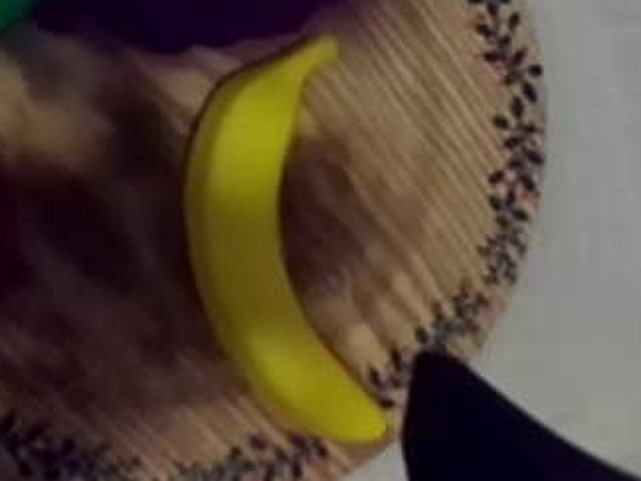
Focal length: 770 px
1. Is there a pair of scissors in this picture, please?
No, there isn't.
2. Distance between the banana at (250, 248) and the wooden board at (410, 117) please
8.9 cm
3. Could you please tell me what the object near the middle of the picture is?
It is a banana, possibly a toy one.
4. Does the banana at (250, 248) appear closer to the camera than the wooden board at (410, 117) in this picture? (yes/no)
yes
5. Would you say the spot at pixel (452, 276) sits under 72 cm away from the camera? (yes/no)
yes
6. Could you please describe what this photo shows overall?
A yellow banana, which looks smooth like a toy, lies on a round wooden surface with a dark leafy pattern around its rim. Parts of something dark purple and something green show at the top left, and a pale surface is visible on the right. A dark shape, probably part of the gripper, reaches in at the bottom right.
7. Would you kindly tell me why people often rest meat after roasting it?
Resting helps the meat keep more of its juices when it is sliced.
